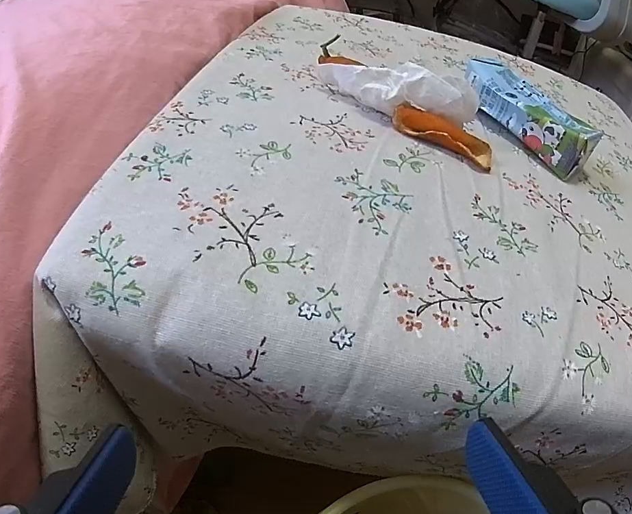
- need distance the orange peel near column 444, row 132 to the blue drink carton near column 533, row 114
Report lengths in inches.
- Around 3.3 inches, point to point.
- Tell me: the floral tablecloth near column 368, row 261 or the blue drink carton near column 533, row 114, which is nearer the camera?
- That would be the floral tablecloth.
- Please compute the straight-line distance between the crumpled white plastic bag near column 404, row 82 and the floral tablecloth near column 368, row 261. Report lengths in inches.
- About 5.8 inches, straight-line.
